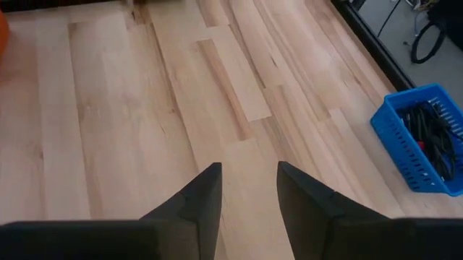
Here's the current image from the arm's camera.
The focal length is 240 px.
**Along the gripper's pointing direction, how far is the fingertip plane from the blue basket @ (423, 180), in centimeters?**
17.8cm

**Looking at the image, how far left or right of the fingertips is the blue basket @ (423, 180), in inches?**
10.0in right

